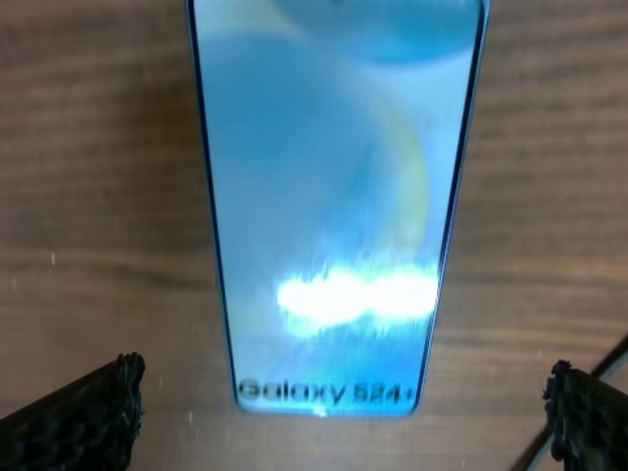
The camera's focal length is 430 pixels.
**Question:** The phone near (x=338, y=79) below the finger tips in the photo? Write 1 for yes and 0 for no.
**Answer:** 0

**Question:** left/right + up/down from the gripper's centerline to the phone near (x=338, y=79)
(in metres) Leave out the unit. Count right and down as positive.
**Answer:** (-0.003, -0.060)

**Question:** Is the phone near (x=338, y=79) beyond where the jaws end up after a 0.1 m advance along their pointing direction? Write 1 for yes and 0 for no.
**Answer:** 0

